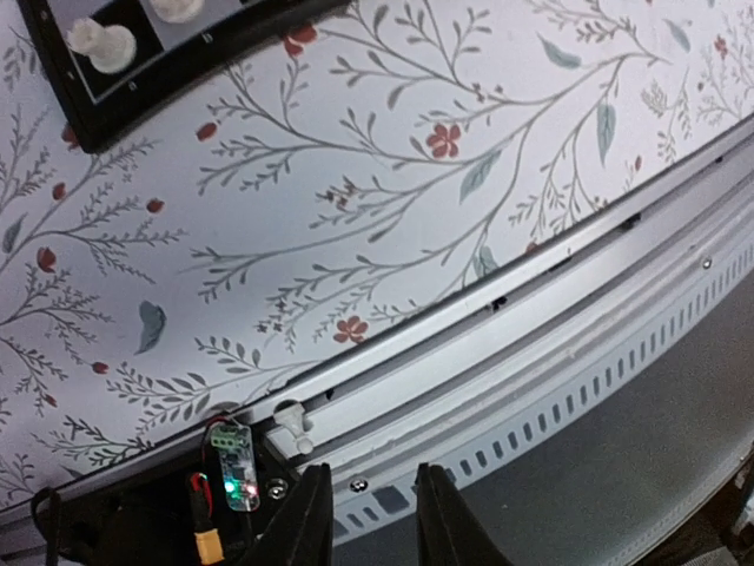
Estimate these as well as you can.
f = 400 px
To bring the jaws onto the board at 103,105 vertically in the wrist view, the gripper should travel 9.4 cm up.
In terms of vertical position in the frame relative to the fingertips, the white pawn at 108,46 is further up.
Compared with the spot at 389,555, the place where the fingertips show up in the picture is higher.
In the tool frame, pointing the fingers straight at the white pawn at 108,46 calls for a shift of 9.3 cm left and 11.5 cm up.
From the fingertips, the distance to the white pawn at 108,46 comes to 16.1 cm.
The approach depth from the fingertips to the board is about 6.6 cm.
